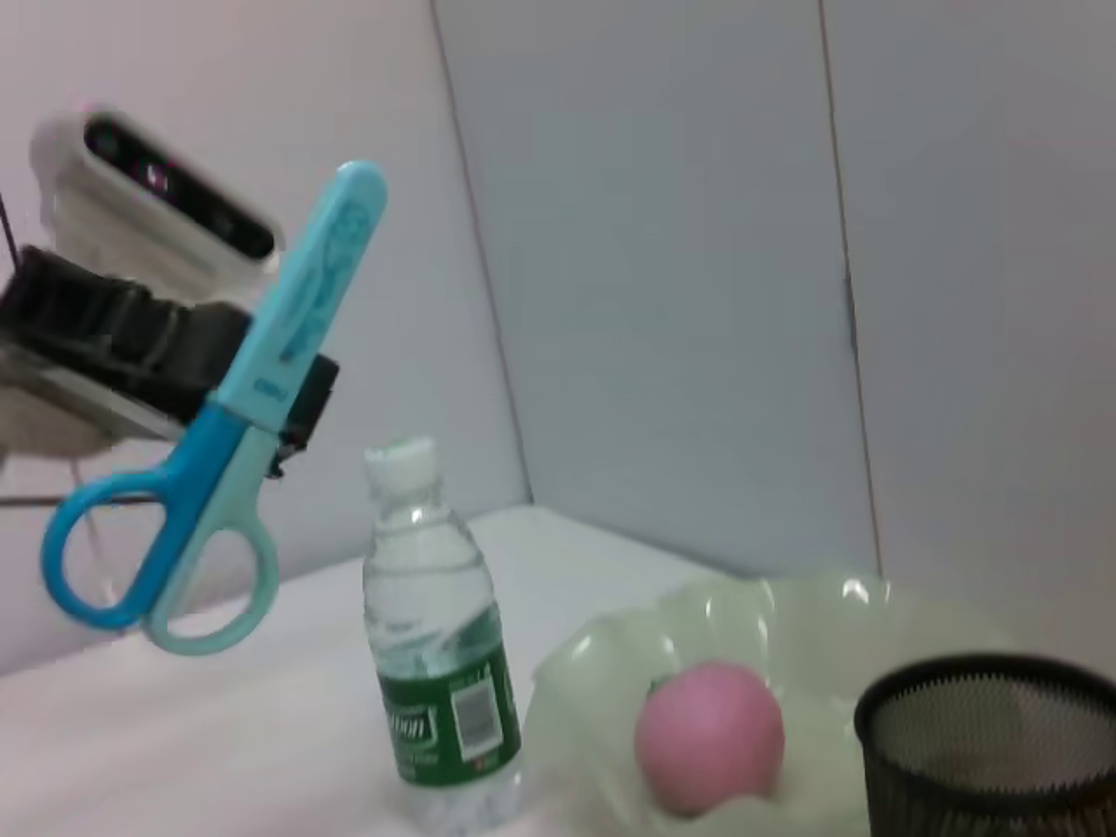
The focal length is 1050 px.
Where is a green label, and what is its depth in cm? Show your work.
Pixel: (455, 724)
Opposite edges: (392, 732), (513, 708)
Size in the image = sqrt((513 - 392)**2 + (732 - 708)**2) = 123 px
Actual size ~ 5.5 cm
Depth = focal length * actual size / size in the image = 1050 * 5.5 / 123 = 47.0 cm
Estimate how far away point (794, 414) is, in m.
0.636
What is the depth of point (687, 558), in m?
0.768
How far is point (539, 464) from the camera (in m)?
0.924
